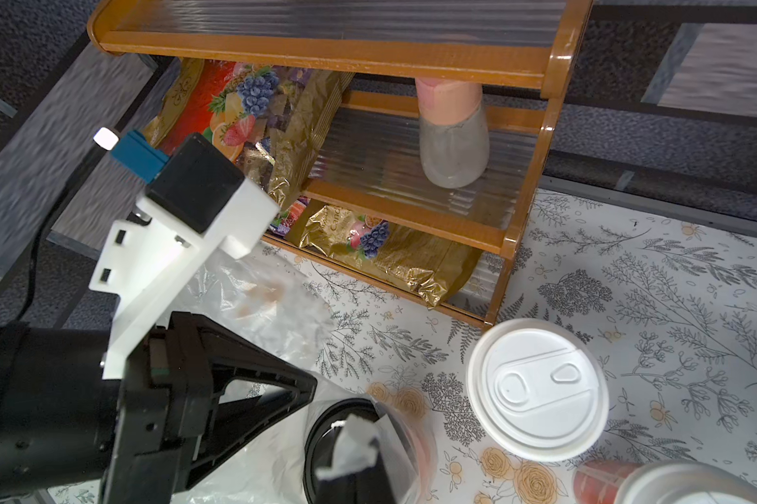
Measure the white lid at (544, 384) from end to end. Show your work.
Actual size ≈ 8.5 cm
Opposite edges: (483, 426), (590, 354)
Apparent size = sqrt((590 - 483)^2 + (426 - 354)^2) = 129 px
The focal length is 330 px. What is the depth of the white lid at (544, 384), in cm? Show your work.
Distance from the camera = focal length * actual size / apparent size = 330 * 8.5 / 129 = 21.7 cm
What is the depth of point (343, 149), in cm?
39.2
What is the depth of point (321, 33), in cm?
26.3
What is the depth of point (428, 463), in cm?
38.1
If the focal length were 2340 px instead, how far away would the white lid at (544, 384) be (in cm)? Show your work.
Distance from the camera = focal length * actual size / apparent size = 2340 * 8.5 / 129 = 154.2 cm
